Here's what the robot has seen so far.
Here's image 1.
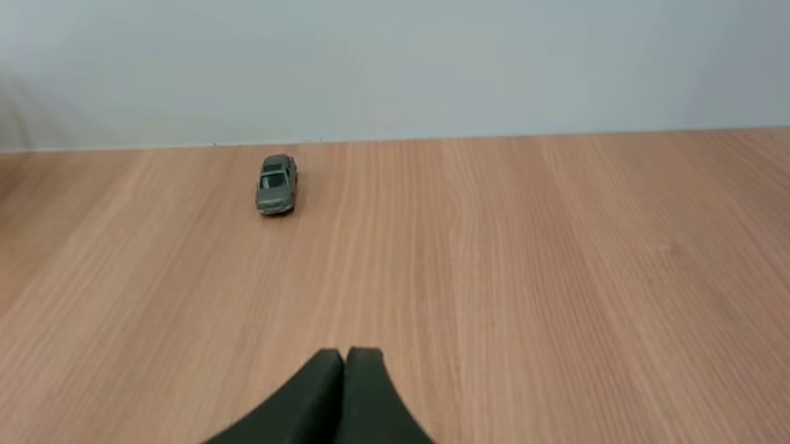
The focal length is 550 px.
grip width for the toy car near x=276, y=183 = 0.029 m
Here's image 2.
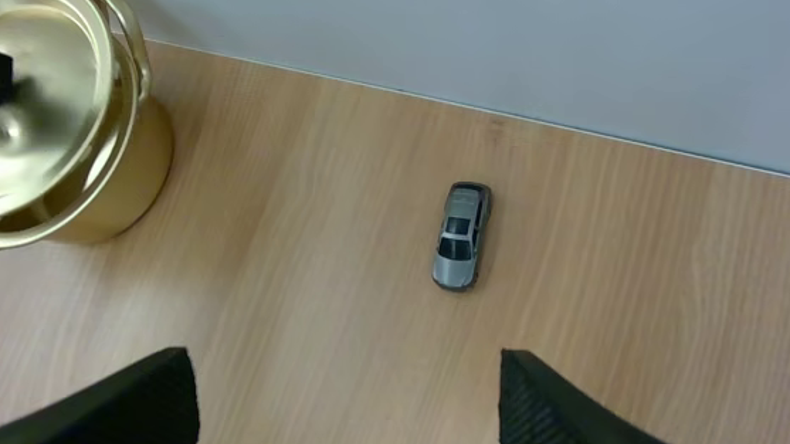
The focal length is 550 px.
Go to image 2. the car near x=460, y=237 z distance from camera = 0.320 m
